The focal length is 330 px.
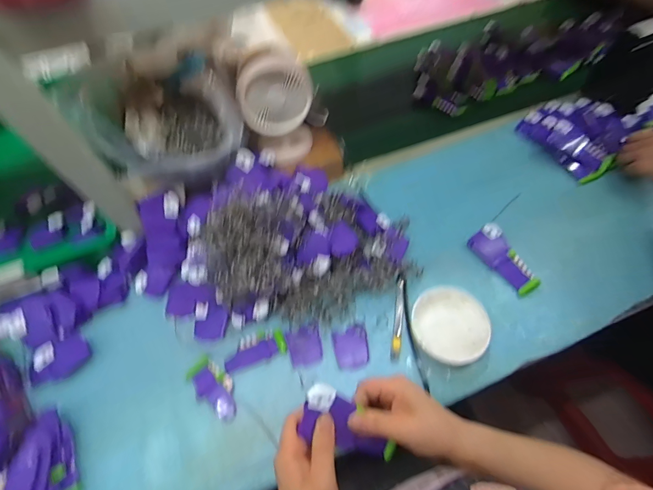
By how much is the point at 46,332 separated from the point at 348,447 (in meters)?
0.471

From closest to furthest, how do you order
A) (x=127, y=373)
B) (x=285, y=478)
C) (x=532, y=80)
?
1. (x=285, y=478)
2. (x=127, y=373)
3. (x=532, y=80)

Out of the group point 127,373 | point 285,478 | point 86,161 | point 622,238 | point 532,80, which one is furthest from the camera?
point 532,80

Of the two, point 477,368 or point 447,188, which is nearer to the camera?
point 477,368

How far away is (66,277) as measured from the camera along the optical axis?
51.3 centimetres

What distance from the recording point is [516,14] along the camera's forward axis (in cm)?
88.8

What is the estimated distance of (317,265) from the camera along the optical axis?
490 millimetres

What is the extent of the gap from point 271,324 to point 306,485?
0.228m

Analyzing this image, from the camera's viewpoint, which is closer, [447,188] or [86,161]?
[86,161]

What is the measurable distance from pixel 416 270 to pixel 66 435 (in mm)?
528

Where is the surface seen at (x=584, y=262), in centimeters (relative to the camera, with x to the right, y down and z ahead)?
(43.4, 3.0, 55.0)

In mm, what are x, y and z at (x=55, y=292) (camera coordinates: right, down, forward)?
(-421, 74, 507)

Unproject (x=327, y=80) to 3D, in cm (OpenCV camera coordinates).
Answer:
(0.5, -54.2, 107.3)

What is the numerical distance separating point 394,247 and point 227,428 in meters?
0.355

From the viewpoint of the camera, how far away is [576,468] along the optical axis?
0.343 metres

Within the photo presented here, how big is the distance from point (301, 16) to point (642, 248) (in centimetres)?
105.0

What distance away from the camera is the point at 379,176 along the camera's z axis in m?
0.636

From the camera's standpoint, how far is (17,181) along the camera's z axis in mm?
619

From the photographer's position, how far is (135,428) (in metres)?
0.435

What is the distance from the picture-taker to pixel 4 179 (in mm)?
602

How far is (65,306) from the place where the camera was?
1.652 ft

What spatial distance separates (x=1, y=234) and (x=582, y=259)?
1.017 metres

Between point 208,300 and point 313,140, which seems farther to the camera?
point 313,140
